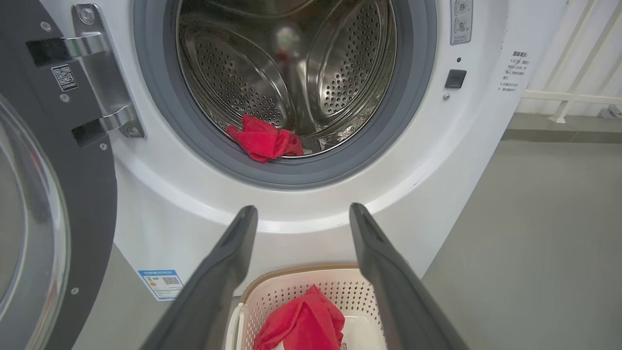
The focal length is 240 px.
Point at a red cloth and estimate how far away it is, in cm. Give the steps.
Position in the image: (305, 322)
Edge pixels: (268, 317), (343, 317)
Span in the image = 343 - 268 = 75 px
Real span ≈ 15.2 cm
Distance from the camera = focal length · real span / span in the image = 240 · 15.2 / 75 = 48.6 cm
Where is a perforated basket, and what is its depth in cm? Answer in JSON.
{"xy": [340, 281], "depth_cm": 47.3}
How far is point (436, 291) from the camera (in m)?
0.570
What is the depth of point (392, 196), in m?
0.395
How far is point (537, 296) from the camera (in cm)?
58.7
